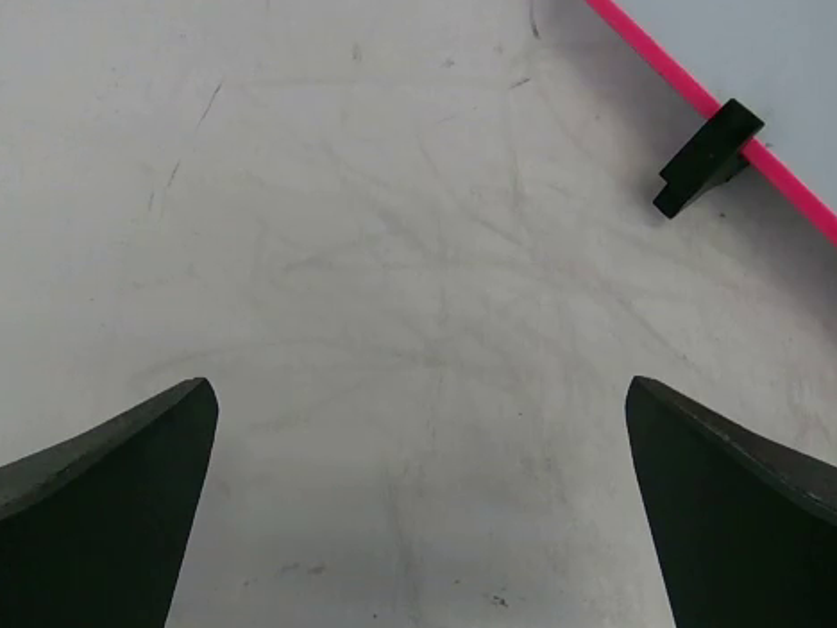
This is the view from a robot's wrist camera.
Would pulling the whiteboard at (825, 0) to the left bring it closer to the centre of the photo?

yes

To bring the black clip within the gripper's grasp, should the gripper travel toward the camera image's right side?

yes

